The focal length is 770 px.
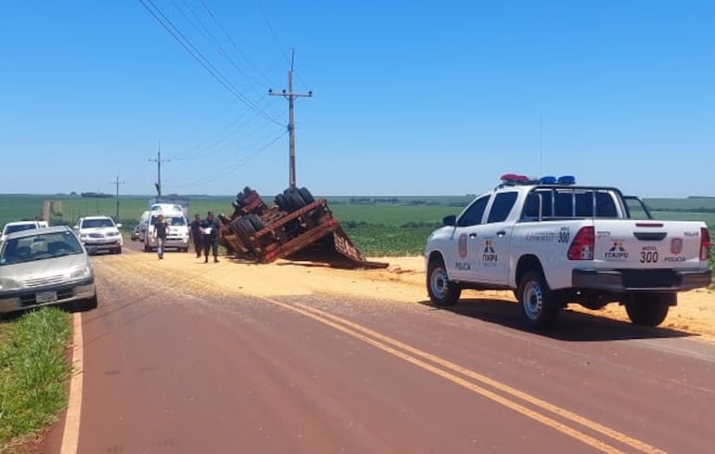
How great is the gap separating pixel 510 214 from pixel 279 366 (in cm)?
479

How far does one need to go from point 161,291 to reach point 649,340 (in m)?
10.6

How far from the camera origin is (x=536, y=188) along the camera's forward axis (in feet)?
36.8

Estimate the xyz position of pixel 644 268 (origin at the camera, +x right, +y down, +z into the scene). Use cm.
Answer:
(362, 53, 966)

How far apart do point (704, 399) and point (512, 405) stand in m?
1.72

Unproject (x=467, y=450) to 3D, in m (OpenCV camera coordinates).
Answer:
(0.75, 1.53, 5.26)

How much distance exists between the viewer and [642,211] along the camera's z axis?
38.4 feet

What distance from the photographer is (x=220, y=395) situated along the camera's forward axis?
6.93m

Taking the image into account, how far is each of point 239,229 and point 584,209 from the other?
1501 centimetres

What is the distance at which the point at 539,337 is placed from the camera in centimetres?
991

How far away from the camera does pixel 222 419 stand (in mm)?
6145

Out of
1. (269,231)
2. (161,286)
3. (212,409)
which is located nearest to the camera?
(212,409)

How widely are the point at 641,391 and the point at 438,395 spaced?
1.84m

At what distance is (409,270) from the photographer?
2178 cm

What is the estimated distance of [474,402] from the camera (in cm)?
652

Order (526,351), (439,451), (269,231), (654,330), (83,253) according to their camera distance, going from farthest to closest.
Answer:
(269,231) > (83,253) > (654,330) > (526,351) > (439,451)

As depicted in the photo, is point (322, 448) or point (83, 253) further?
point (83, 253)

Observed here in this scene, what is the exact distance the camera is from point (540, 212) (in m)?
11.1

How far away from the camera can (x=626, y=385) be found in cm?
713

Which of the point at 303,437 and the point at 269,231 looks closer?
the point at 303,437

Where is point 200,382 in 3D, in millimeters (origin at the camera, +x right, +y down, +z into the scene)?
(-1533, 1510, 7477)

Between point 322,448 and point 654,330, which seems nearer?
point 322,448

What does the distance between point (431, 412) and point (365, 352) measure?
2670mm
